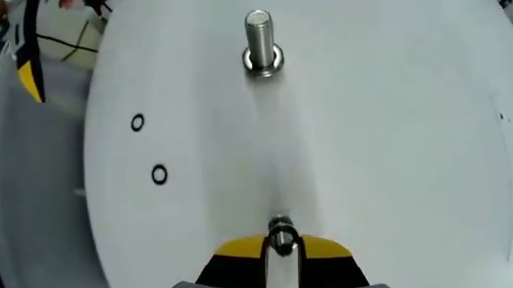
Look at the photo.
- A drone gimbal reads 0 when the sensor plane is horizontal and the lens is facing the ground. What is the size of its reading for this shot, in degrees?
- Approximately 13°.
